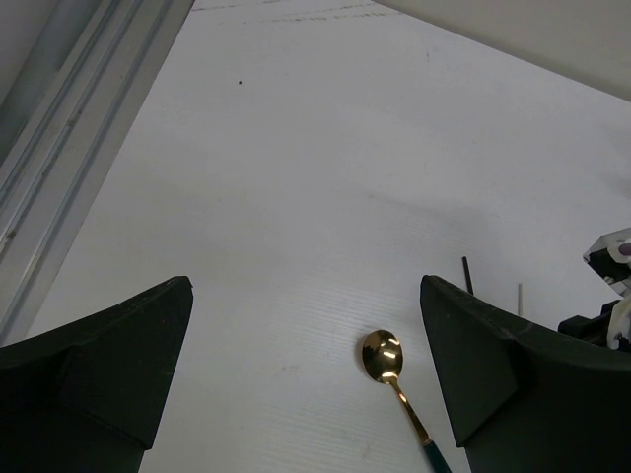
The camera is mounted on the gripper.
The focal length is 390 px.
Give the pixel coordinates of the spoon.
column 383, row 355

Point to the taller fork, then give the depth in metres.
not in frame

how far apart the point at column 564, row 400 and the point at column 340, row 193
around 0.343 meters

